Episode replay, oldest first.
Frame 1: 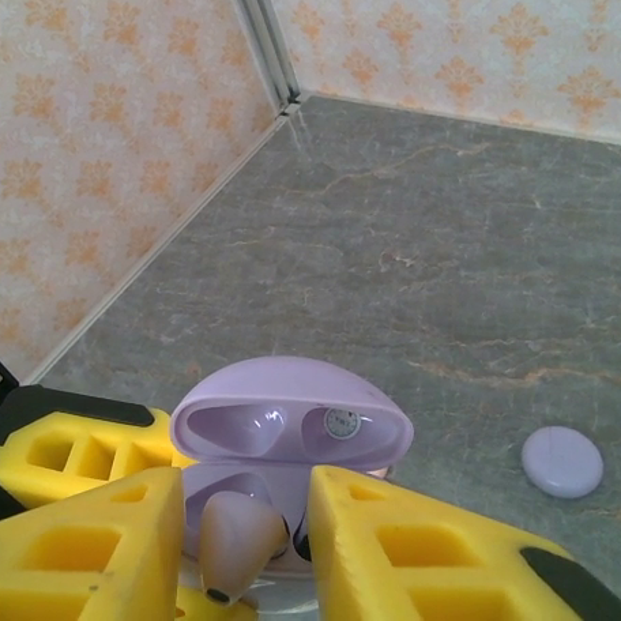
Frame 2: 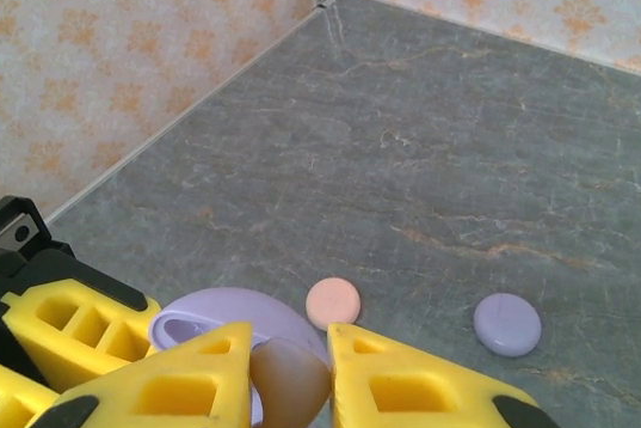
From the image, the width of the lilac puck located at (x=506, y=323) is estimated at 4.9 cm.
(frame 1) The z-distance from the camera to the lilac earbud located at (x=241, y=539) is 9.4 cm.
